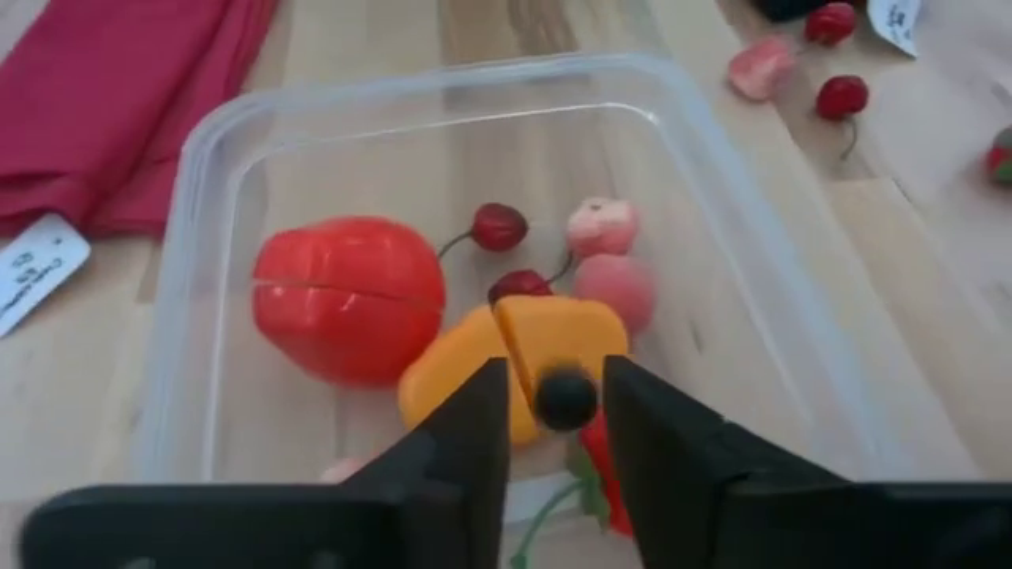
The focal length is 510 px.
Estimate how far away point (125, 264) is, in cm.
22.1
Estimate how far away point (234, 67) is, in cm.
28.1
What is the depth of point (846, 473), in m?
0.177
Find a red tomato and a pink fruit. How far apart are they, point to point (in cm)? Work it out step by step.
Red tomato: at (350, 291), depth ≈ 15.0 cm
Pink fruit: at (612, 278), depth ≈ 18.0 cm
Gap across the image ≈ 8.3 cm
Depth gap = 18.0 − 15.0 = 3.0 cm
Straight-line distance = √(gap across the image² + depth gap²) = √(8.3² + 3.0²) = 8.8 cm
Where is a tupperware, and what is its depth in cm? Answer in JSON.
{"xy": [535, 133], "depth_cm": 26.2}
